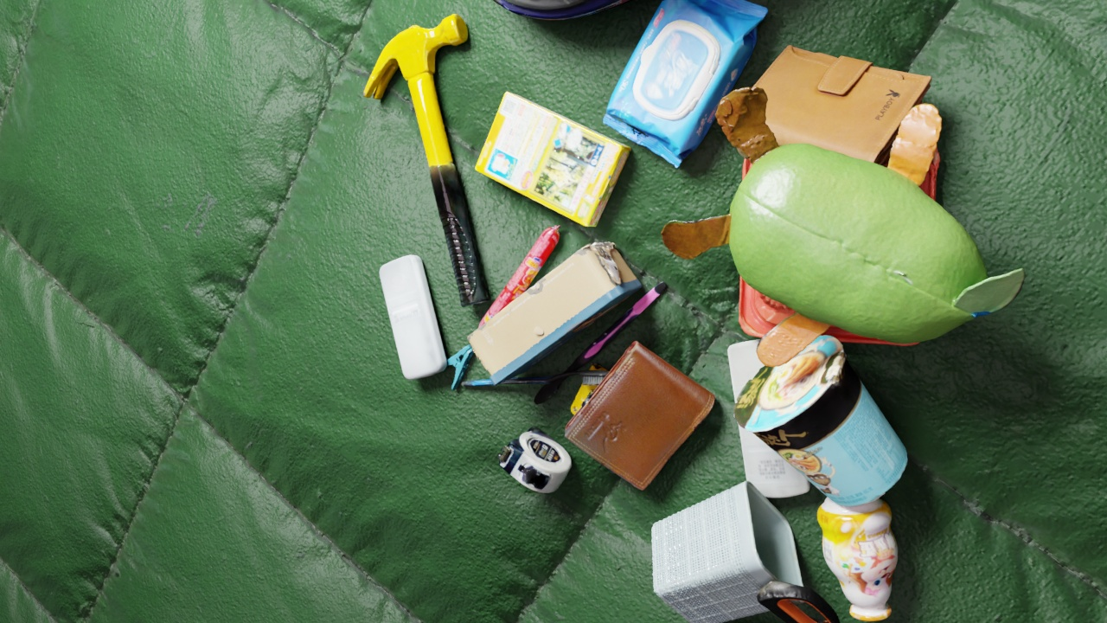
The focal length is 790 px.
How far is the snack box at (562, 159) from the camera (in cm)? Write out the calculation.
Endpoints: (489, 131), (613, 189)
True span ~ 13.8 cm
Apparent span = sqrt((613 - 489)**2 + (189 - 131)**2) = 137 px
Depth = focal length * true span / apparent span = 790 * 13.8 / 137 = 79.6 cm
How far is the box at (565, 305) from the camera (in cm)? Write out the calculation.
Endpoints: (478, 361), (625, 259)
True span ~ 17.8 cm
Apparent span = sqrt((625 - 478)**2 + (361 - 259)**2) = 179 px
Depth = focal length * true span / apparent span = 790 * 17.8 / 179 = 78.6 cm
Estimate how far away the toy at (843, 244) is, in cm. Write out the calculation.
Endpoints: (717, 116), (1024, 281)
True span ~ 26.4 cm
Apparent span = sqrt((1024 - 717)**2 + (281 - 116)**2) = 349 px
Depth = focal length * true span / apparent span = 790 * 26.4 / 349 = 59.8 cm
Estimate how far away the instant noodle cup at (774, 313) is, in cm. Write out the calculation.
Endpoints: (742, 167), (940, 167)
True span ~ 17.0 cm
Apparent span = 940 - 742 = 198 px
Depth = focal length * true span / apparent span = 790 * 17.0 / 198 = 67.8 cm
